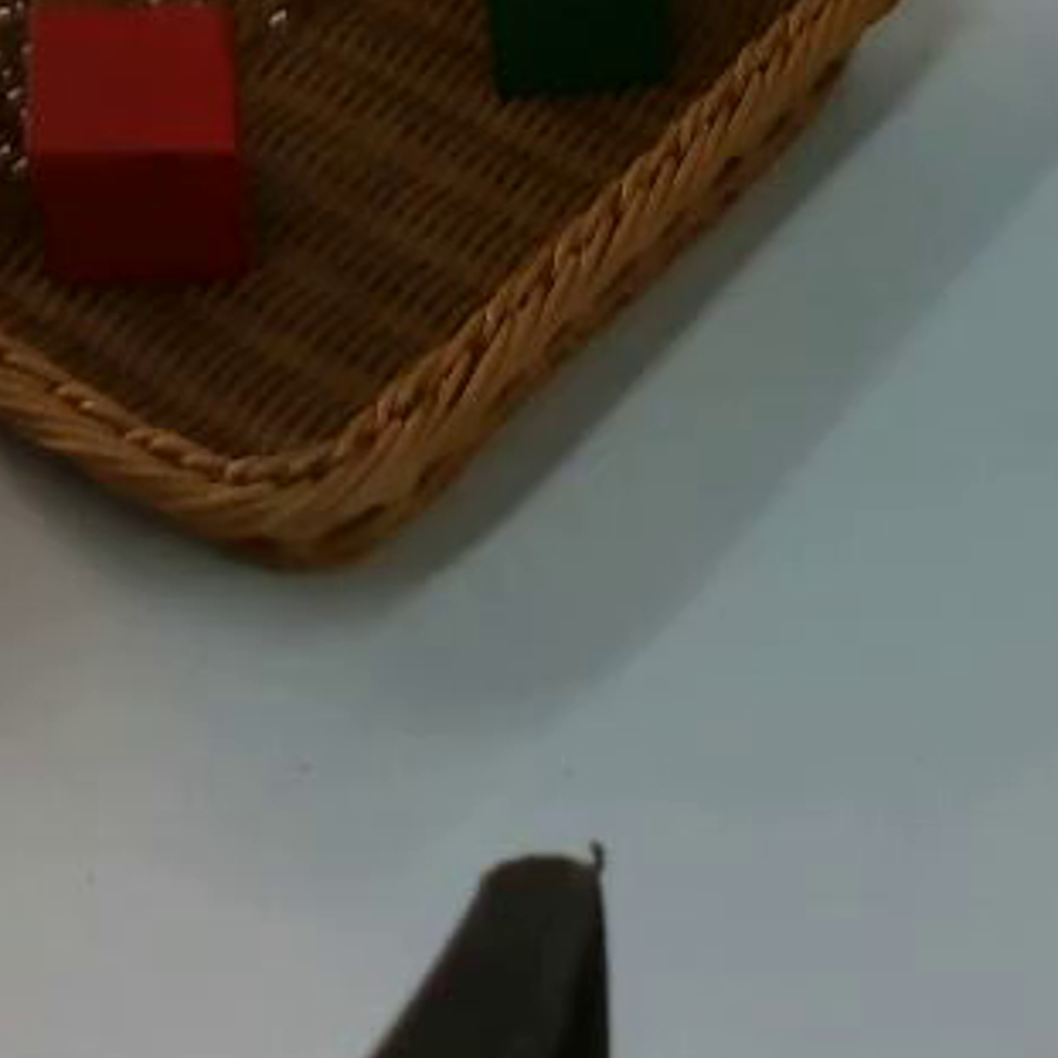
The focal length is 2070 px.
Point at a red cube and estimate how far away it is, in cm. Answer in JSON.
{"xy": [134, 151], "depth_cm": 49.2}
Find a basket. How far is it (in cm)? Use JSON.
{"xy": [450, 229], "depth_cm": 54.7}
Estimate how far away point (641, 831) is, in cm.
43.9
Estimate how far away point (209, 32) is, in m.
0.52
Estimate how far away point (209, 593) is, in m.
0.48
